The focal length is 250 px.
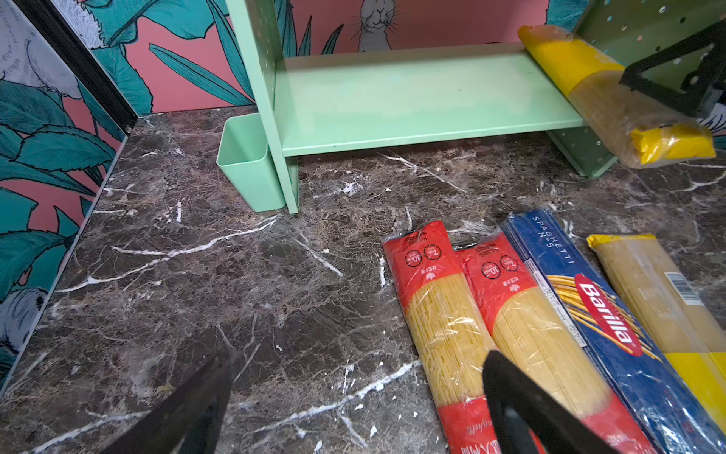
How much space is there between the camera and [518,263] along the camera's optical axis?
1.028ft

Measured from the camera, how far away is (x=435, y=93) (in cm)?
34.4

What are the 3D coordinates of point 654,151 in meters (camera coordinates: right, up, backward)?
(0.303, 0.063, -0.258)

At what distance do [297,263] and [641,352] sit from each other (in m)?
0.38

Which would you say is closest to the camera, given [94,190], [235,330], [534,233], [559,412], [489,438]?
[559,412]

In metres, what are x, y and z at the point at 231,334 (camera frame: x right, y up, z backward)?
(-0.146, -0.128, -0.301)

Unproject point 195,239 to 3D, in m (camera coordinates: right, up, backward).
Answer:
(-0.232, -0.028, -0.369)

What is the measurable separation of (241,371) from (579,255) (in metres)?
0.42

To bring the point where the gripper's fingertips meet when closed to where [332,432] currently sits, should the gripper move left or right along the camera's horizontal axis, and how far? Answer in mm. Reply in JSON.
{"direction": "left", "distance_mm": 22}

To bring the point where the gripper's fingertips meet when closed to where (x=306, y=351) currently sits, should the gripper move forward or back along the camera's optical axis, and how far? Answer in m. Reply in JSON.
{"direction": "forward", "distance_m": 0.198}

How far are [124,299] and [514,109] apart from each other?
1.794 ft

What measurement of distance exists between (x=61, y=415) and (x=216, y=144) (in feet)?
1.27

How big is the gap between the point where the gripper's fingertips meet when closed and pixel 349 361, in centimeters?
21.7

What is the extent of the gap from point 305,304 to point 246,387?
99 mm

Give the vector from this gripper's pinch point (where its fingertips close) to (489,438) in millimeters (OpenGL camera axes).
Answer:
(117, -128, -127)

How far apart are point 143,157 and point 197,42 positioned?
222 millimetres

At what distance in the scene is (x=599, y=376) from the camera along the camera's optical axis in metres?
0.25

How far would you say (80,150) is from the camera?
44.9cm

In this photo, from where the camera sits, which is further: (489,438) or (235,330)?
(235,330)

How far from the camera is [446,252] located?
1.044ft

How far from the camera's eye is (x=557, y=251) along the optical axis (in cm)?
31.6

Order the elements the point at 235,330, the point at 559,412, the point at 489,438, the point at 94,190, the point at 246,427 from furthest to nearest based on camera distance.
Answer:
the point at 94,190, the point at 235,330, the point at 246,427, the point at 489,438, the point at 559,412

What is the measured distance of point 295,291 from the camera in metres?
0.33

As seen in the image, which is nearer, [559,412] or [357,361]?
[559,412]

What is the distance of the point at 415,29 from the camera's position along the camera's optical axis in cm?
51.7

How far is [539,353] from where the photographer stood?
26.3cm

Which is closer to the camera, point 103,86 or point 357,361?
point 357,361
